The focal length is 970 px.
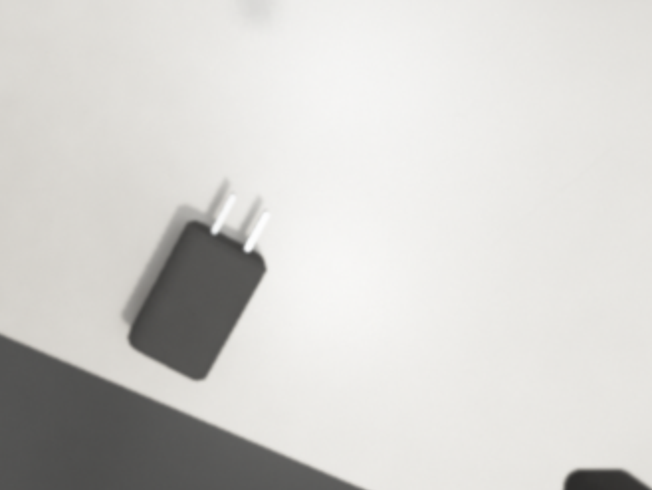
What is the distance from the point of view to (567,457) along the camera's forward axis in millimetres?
370

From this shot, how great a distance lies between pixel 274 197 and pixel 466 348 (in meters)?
0.087

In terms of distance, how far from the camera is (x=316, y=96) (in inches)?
13.27

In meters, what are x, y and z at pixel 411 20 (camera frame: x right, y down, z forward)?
(0.027, -0.074, 0.336)

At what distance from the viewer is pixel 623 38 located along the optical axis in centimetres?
34.5

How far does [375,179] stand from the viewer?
344mm

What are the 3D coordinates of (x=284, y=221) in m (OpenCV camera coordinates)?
(-0.015, -0.008, 0.343)

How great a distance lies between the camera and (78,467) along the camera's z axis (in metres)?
0.352

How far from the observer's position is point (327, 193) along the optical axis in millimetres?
343

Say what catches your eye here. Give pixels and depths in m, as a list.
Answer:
- plug (199, 298): 0.321 m

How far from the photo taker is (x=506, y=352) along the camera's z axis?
0.360 metres

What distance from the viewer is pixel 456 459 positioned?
366 mm
